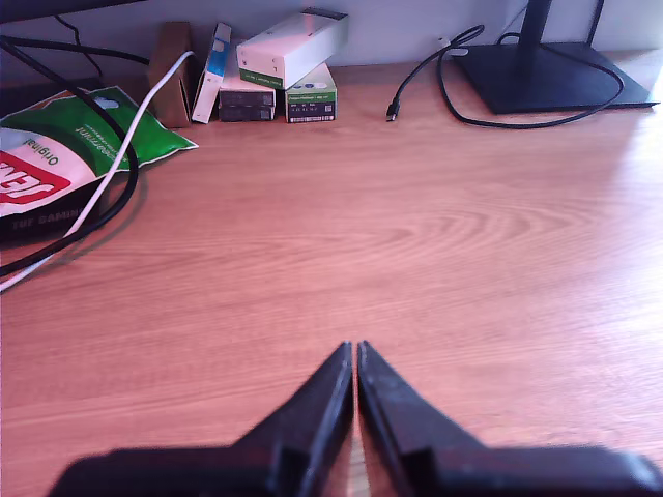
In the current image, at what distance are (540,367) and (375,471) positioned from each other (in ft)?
0.601

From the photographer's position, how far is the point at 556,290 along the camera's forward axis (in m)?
0.292

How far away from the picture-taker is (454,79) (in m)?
0.536

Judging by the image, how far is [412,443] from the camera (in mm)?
79

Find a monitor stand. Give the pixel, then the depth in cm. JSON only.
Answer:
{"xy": [549, 78], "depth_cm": 51.7}

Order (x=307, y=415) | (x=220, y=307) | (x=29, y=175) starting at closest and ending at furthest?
1. (x=307, y=415)
2. (x=220, y=307)
3. (x=29, y=175)

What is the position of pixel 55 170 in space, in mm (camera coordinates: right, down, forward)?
(-218, -65, 363)

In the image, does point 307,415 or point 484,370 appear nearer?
point 307,415

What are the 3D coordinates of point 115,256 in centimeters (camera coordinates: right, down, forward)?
(-15.0, 0.1, 31.7)

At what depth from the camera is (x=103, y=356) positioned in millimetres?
256

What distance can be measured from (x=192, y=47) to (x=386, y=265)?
1.209 feet

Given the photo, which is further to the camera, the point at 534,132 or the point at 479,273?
the point at 534,132

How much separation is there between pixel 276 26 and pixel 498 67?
0.255m

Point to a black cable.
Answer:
(441, 82)

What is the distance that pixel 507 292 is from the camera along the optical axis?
29.2 centimetres

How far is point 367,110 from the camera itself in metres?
0.480

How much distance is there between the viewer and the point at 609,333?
0.268 metres

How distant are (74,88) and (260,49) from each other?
6.45 inches

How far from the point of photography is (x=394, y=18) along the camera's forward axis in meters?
0.555

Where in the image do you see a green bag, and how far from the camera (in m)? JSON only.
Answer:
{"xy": [62, 155], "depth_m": 0.375}
